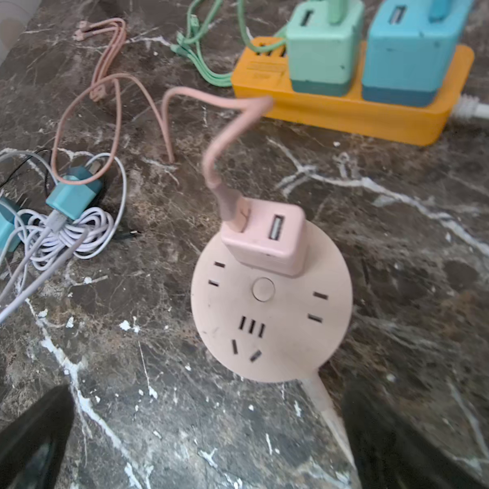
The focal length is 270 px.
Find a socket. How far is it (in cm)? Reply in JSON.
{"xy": [271, 321], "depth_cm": 16.5}
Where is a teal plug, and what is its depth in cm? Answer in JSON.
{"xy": [326, 23], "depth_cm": 15.8}
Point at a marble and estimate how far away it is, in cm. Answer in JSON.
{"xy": [459, 223], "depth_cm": 16.9}
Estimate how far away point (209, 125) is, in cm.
26.8
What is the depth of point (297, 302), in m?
0.16
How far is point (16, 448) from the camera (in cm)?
6.9
